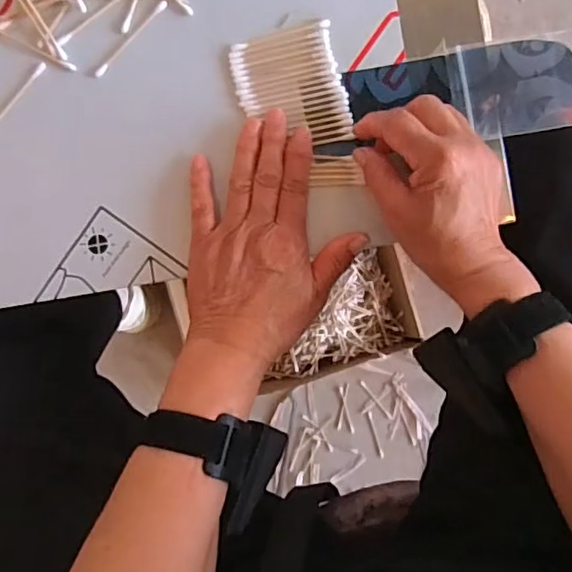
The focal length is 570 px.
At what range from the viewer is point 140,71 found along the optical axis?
0.396 meters

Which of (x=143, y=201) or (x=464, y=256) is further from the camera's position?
(x=143, y=201)

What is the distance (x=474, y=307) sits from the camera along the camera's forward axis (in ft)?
1.068

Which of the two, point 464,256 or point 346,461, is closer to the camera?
point 464,256

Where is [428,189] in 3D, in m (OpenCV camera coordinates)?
(0.083, -0.057, 0.322)

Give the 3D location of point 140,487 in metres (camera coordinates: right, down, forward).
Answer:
(-0.078, 0.108, 0.323)

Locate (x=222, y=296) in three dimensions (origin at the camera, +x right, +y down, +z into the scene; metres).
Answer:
(-0.040, 0.006, 0.372)

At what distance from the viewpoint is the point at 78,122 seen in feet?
1.331

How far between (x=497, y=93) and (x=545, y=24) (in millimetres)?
543

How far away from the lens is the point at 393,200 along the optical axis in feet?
1.129

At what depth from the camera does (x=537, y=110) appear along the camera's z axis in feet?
1.229

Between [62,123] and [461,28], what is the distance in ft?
0.955

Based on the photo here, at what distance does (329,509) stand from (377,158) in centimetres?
26.8

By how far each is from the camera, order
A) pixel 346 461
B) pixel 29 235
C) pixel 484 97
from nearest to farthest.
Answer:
1. pixel 484 97
2. pixel 29 235
3. pixel 346 461

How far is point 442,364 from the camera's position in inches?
14.25

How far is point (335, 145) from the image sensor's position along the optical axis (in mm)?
390

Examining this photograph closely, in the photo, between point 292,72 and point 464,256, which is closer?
point 464,256

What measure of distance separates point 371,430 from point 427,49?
610 millimetres

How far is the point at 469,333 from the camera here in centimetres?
34.4

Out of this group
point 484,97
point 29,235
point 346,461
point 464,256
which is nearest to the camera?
point 464,256

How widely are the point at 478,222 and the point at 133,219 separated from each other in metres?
0.237

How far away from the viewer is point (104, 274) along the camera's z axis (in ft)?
1.351

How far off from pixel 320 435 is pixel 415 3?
63.9 centimetres
